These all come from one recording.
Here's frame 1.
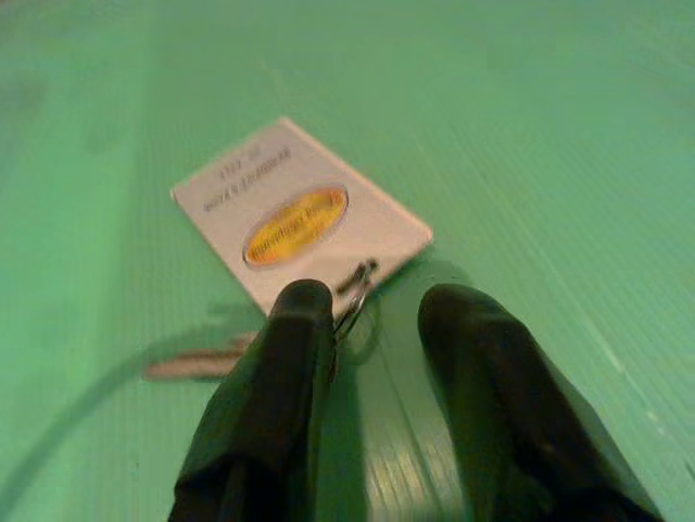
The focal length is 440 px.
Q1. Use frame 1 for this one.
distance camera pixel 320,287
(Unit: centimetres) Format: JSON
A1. {"value_cm": 10.2}

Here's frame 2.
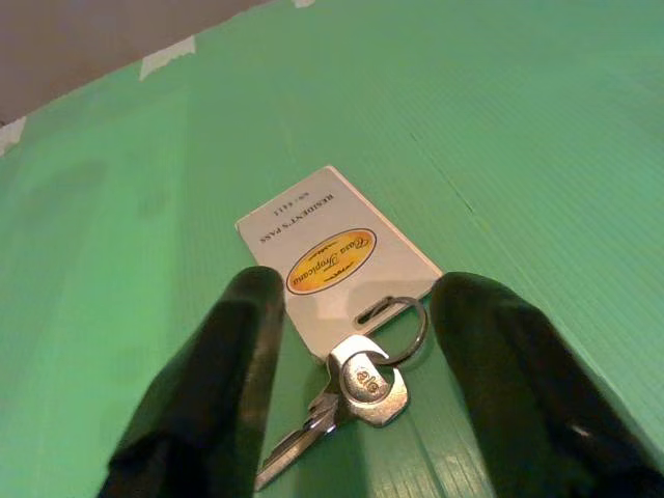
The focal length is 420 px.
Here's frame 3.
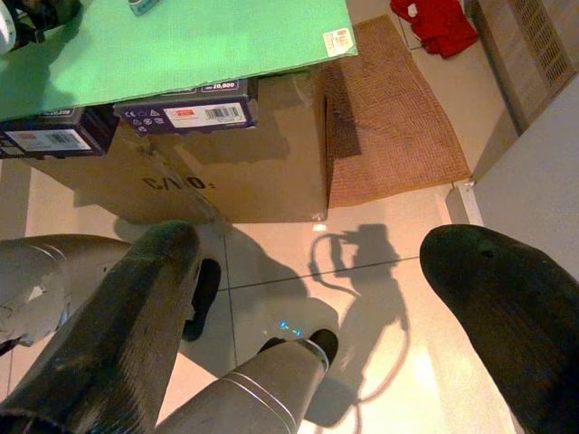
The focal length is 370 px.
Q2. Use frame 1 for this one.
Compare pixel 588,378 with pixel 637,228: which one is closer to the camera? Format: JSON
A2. {"value": "pixel 588,378"}

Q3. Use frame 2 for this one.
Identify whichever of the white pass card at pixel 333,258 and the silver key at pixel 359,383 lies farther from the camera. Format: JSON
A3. {"value": "white pass card"}

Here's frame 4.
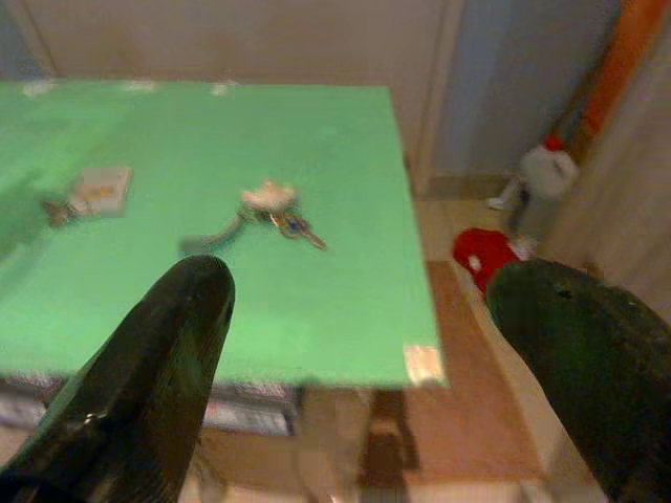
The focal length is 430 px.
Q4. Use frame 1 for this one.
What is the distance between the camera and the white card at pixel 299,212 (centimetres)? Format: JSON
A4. {"value_cm": 14.6}

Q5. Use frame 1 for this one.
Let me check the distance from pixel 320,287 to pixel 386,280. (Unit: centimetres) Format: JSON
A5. {"value_cm": 3.6}

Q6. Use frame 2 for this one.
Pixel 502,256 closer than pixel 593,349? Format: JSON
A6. {"value": false}

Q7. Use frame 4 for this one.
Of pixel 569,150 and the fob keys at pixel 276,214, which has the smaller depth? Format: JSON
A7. {"value": "fob keys at pixel 276,214"}

